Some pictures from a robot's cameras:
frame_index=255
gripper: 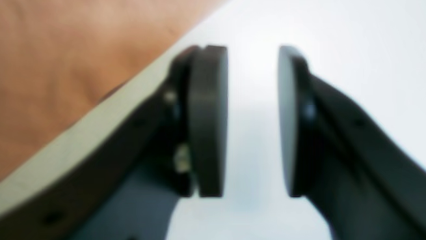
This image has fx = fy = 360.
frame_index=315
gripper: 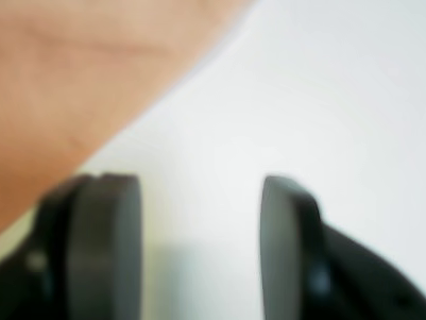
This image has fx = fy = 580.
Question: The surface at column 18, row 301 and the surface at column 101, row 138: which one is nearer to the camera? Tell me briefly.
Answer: The surface at column 18, row 301 is closest.

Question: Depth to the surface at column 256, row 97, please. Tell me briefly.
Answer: Looks like 16 cm.

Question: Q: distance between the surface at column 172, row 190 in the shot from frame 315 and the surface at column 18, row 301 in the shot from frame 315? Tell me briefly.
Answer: Somewhere around 8 cm.

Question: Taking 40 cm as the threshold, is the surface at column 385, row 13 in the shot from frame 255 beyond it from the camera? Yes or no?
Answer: no

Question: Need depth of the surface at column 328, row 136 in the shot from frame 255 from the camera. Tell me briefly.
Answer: I'd say 8 cm.

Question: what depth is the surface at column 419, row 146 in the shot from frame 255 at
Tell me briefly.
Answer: I'd estimate 16 cm.

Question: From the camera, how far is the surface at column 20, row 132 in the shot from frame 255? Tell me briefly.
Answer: 20 cm.

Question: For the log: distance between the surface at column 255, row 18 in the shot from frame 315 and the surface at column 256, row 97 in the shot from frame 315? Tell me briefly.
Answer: Around 2 cm.

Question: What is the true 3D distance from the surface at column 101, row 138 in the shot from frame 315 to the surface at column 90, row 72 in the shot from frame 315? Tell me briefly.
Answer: About 2 cm, straight-line.

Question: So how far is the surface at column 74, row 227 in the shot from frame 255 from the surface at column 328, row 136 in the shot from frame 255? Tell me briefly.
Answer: It comes to 5 cm.

